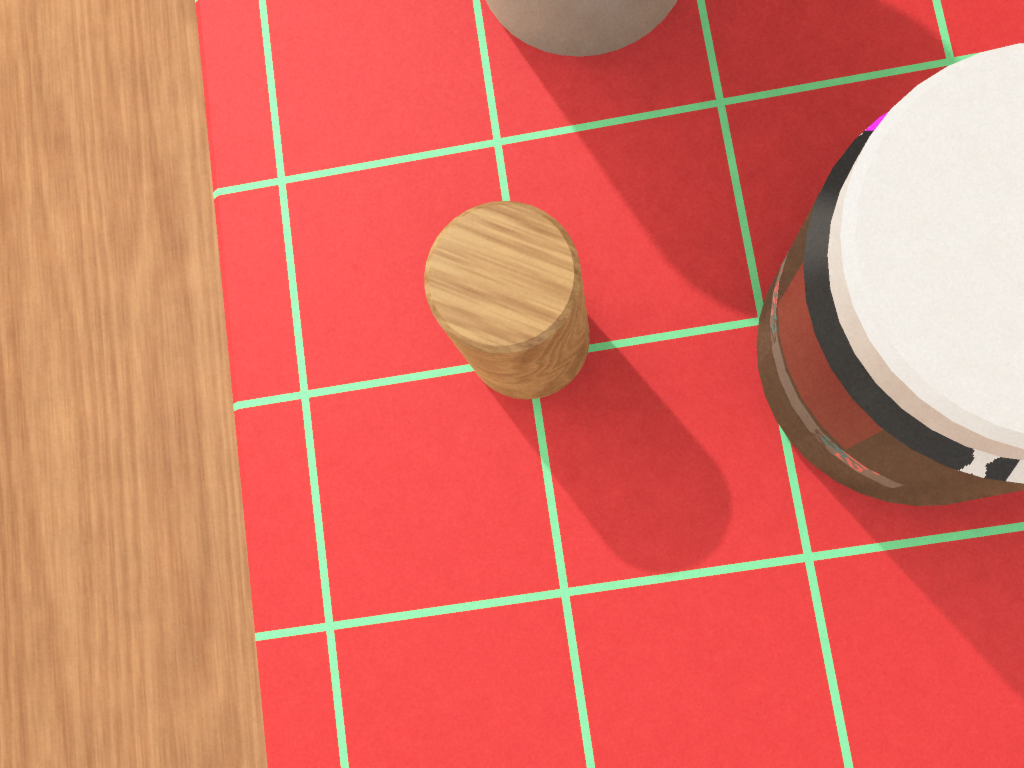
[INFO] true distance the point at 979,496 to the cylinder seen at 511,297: 4.1 inches
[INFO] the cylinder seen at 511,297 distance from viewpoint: 8.2 inches
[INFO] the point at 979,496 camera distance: 8.5 inches
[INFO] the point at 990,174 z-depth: 6.7 inches
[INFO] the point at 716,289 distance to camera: 10.5 inches
